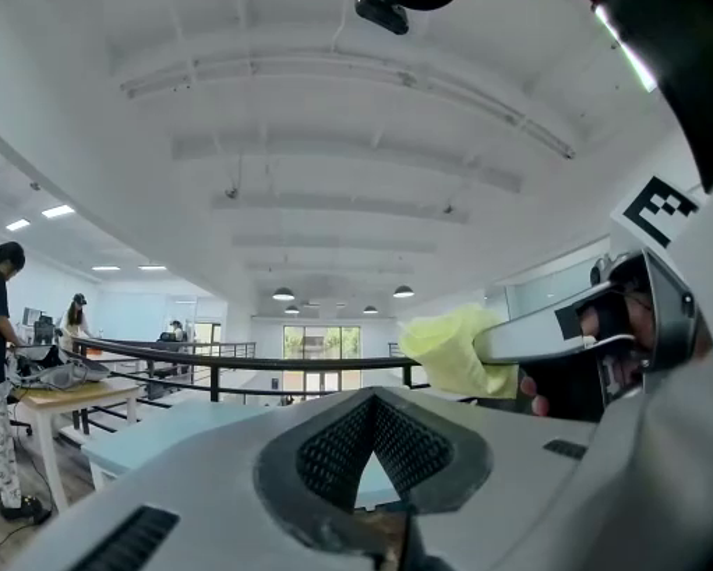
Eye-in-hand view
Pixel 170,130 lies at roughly 176 centimetres from the camera.
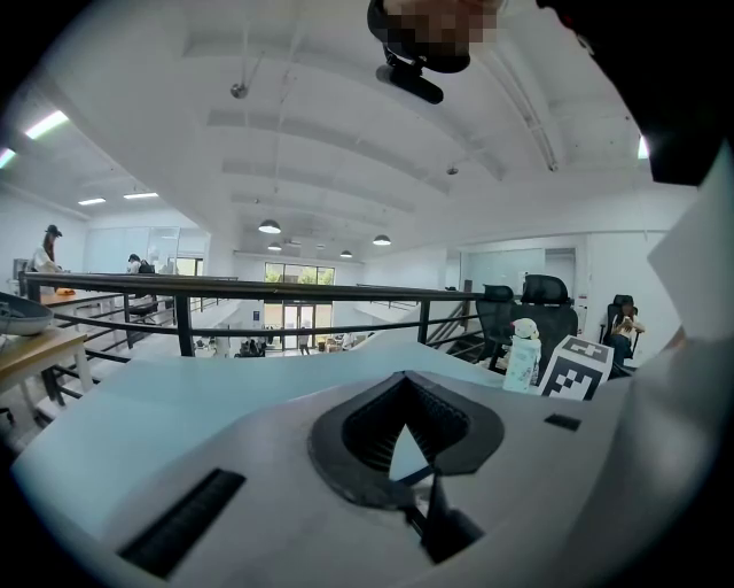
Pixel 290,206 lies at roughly 510 centimetres from the camera.
